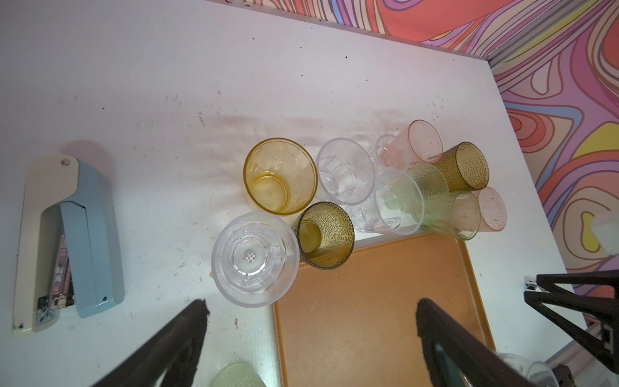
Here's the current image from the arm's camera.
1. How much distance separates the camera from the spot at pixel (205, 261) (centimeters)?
27.1
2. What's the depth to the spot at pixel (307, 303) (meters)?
0.299
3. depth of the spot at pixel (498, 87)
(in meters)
0.690
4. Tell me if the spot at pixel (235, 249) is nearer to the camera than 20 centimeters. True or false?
false
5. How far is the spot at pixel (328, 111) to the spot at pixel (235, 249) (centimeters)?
26.8
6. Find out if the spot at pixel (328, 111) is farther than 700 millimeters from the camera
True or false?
false
